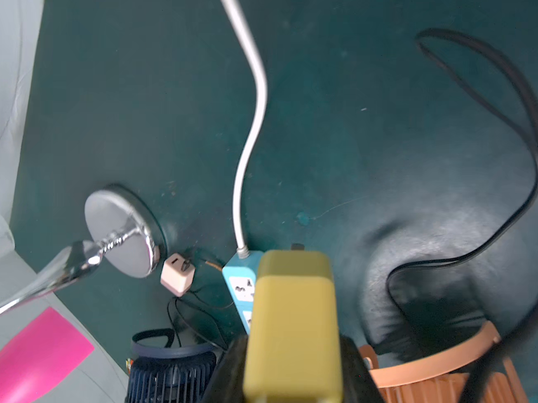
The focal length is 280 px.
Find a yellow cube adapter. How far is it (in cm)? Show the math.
Location: (292, 363)
Endpoints: (247, 348), (340, 350)
Span in the image = √((340 − 247)² + (350 − 348)²) = 93 px
Real span ≈ 2.5 cm
Distance = focal length × real span / span in the image = 280 × 2.5 / 93 = 7.5 cm
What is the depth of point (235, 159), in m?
0.303
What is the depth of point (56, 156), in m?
0.451
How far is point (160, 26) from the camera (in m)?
0.281
